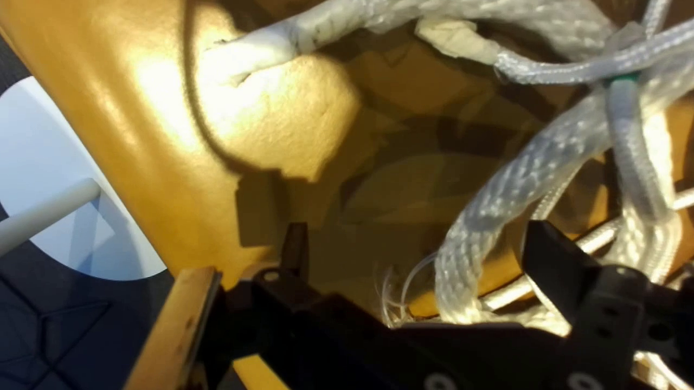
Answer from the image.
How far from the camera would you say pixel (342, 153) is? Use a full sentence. Pixel (342, 153) is at a depth of 0.167 meters.
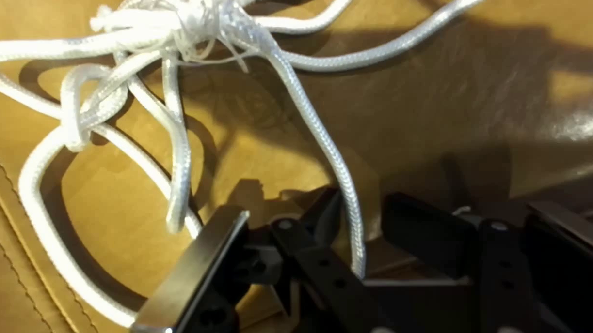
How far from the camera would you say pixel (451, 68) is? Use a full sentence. Pixel (451, 68) is at a depth of 0.152 meters.
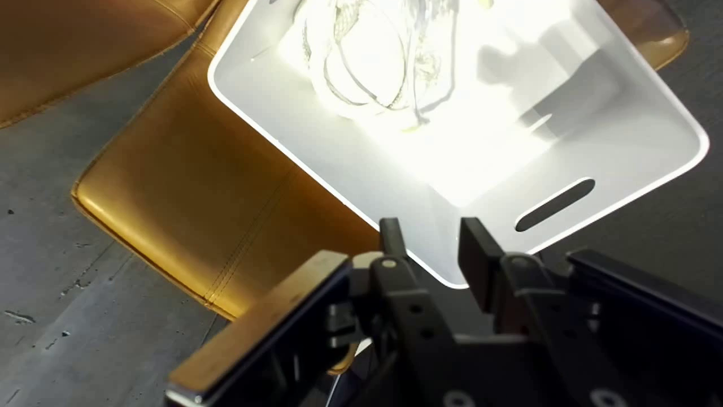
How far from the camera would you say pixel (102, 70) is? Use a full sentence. Pixel (102, 70) is at a depth of 0.421 meters.
